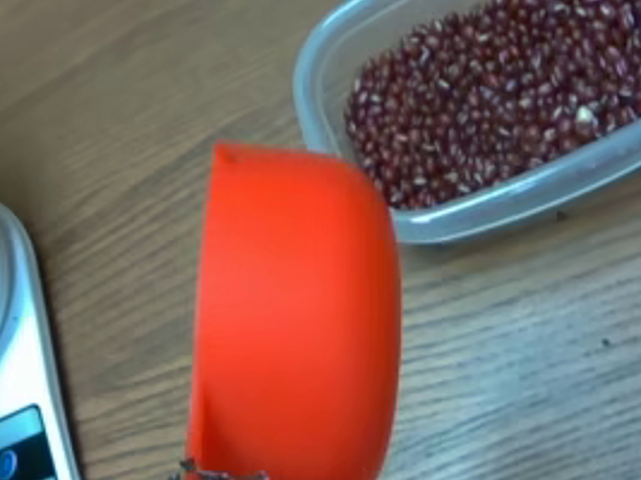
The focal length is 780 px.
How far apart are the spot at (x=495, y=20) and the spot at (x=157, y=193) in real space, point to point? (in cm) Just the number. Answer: 19.6
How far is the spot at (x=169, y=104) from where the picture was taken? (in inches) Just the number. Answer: 17.7
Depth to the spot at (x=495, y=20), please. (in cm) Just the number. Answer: 34.9
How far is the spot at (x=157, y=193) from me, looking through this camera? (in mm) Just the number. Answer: 430
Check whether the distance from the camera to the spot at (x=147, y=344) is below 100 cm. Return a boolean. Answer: True
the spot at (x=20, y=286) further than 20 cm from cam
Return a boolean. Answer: True
